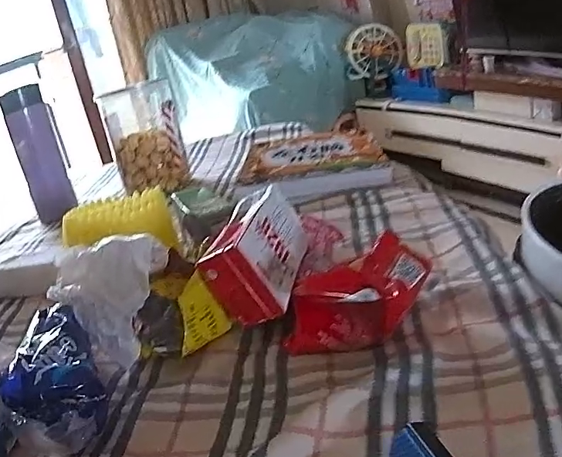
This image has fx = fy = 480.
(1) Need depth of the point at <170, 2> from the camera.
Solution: ~2507 millimetres
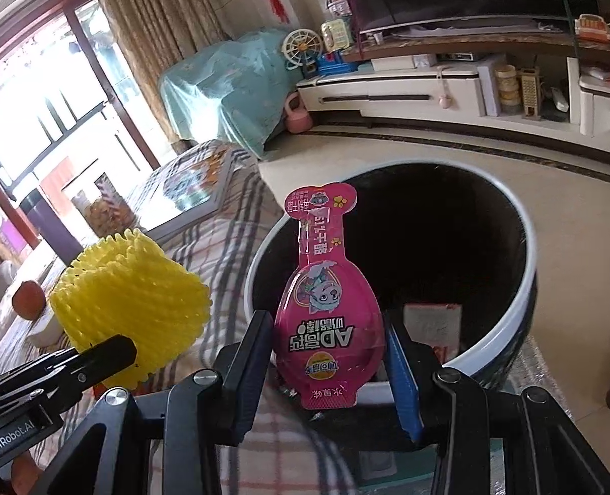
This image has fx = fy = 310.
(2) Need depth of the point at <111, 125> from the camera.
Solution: ~3144 millimetres
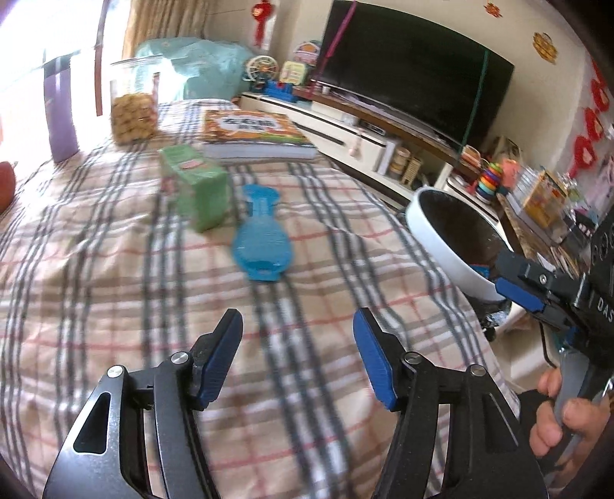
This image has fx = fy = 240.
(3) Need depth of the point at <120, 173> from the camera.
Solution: ~229 millimetres
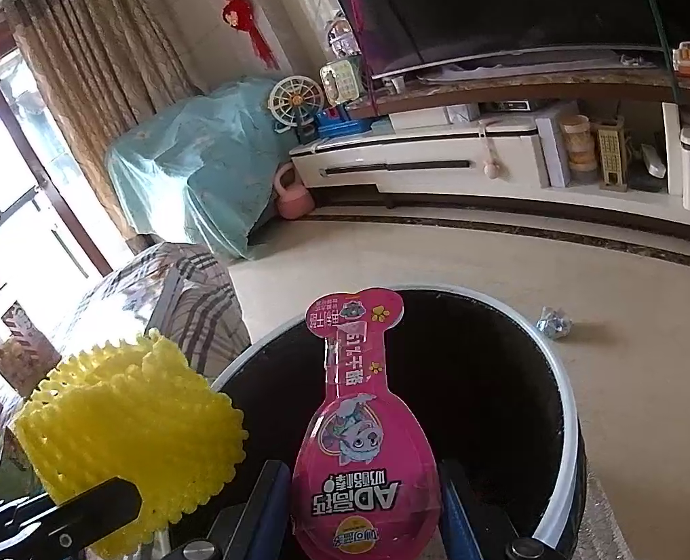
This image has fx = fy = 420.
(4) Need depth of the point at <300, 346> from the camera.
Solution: ~253 millimetres
